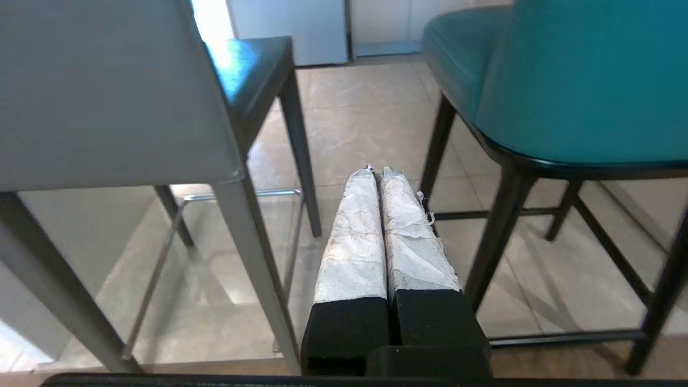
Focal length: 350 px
Input: What's the 3D distance the point at (x=467, y=159) to the tiled floor located at (x=354, y=123)? Reply in plain English.
Output: distance from the point at (x=467, y=159) to the tiled floor located at (x=354, y=123) is roughly 51.3 cm
Input: does the tiled floor located at (x=354, y=123) exceed 76 cm in distance from the camera
Output: Yep.
Input: How far into the scene is the point at (x=403, y=90), counting from the camera? Reply in plain English.
Output: In this image, the depth of the point at (x=403, y=90) is roughly 174.0 cm.
Input: Depth to the point at (x=242, y=64), please. Reply in plain English.
Output: The point at (x=242, y=64) has a depth from the camera of 55.5 cm.
Input: Which is further into the scene, the point at (x=467, y=159) or the point at (x=134, y=120)? Reply in plain English.
Output: Checking the point at (x=467, y=159) against the point at (x=134, y=120), the farther from the camera turns out to be the point at (x=467, y=159).
Input: Tell me the distance between the point at (x=403, y=90) and the point at (x=134, y=120). Reply in plain English.
Output: The distance of the point at (x=403, y=90) from the point at (x=134, y=120) is about 155.8 cm.
Input: Depth estimate for the point at (x=326, y=154), please. Reply in plain English.
Output: Along the camera's viewing axis, the point at (x=326, y=154) is 136.1 cm out.
